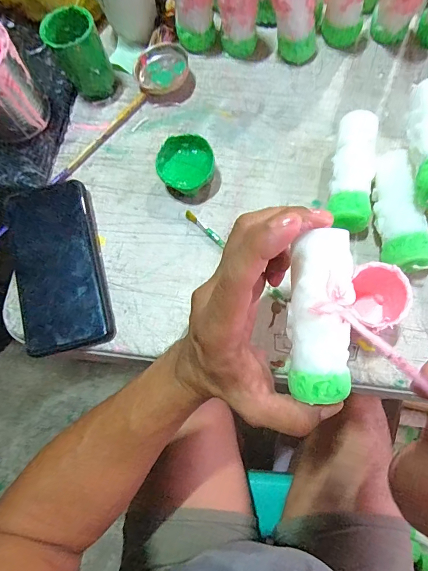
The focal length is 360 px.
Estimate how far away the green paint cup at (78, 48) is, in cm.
35.7
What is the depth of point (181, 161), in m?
0.33
